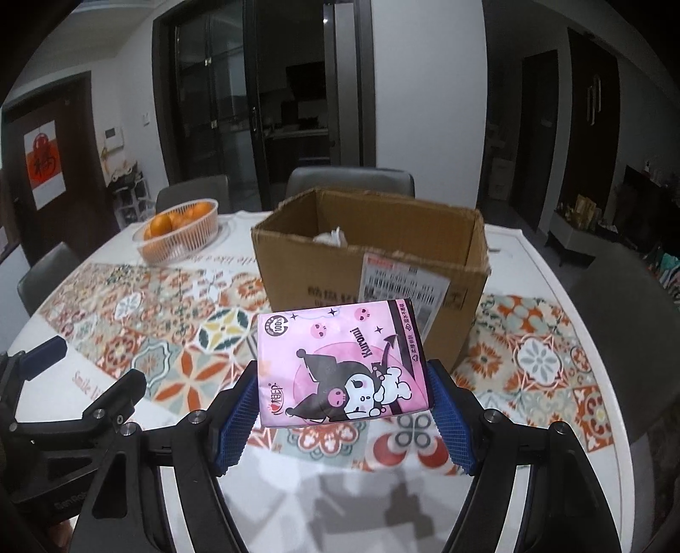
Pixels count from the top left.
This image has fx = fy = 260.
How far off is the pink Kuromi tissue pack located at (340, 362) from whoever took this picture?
About 0.3 feet.

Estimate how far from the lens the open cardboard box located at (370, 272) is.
0.7 feet from the camera.

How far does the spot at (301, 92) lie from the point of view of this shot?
Around 9.1 feet.

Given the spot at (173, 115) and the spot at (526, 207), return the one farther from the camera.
The farther one is the spot at (526, 207).

